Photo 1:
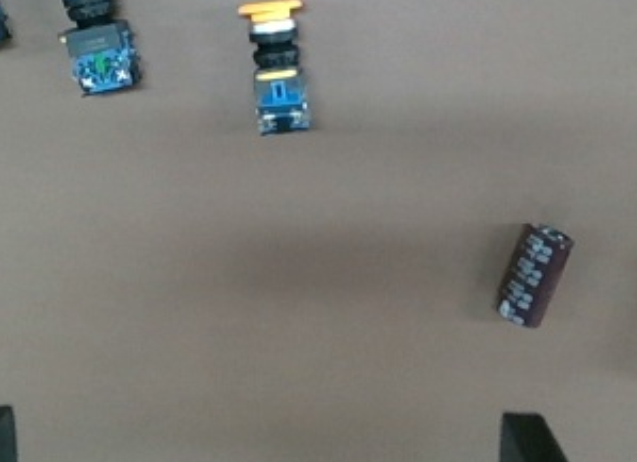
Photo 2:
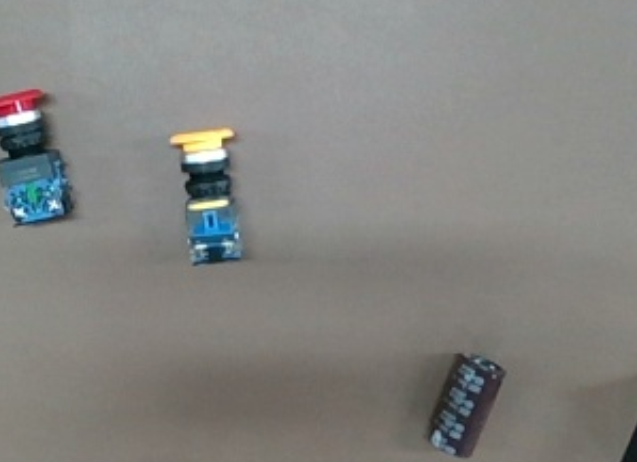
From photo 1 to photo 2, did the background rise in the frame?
No
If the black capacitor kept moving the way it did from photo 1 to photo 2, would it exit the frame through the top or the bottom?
The bottom
